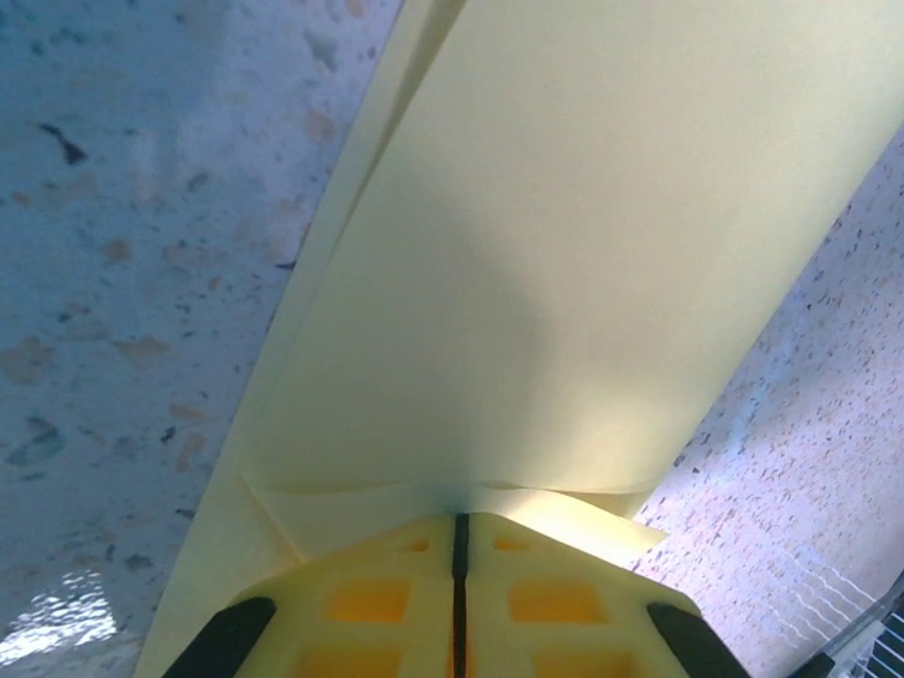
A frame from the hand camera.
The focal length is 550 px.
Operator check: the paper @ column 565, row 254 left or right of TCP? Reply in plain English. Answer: Relative to the end effector, the paper @ column 565, row 254 falls on the right.
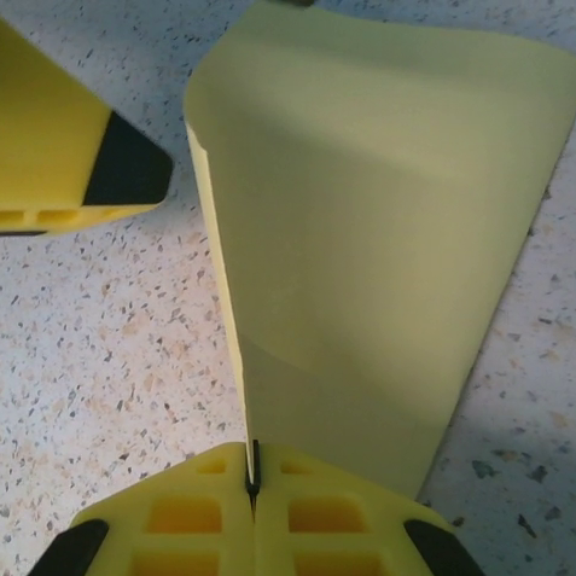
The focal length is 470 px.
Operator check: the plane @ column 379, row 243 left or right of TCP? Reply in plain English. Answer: Relative to the end effector, the plane @ column 379, row 243 falls on the right.
